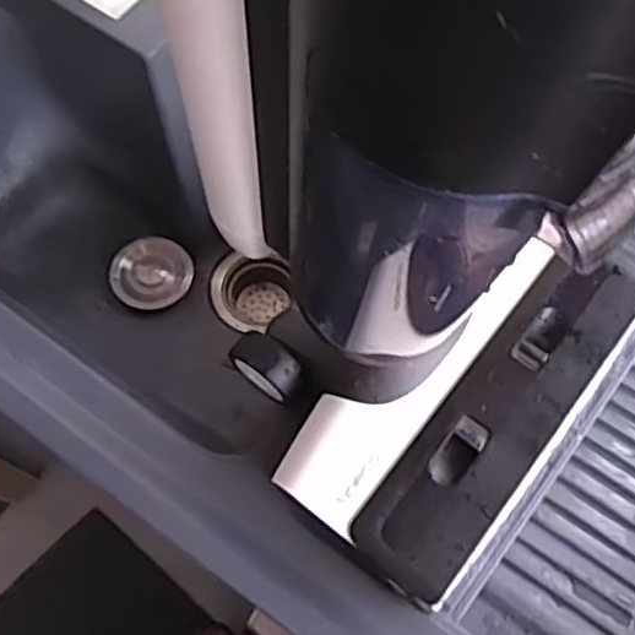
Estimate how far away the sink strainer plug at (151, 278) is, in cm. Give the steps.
Endpoints: (107, 274), (195, 274)
Physical size ≈ 9.2 cm
Size in pixels = 195 - 107 = 88 px
Focal length ≈ 760 px
Distance from the camera = focal length × physical size / size in pixels = 760 × 9.2 / 88 = 79.5 cm
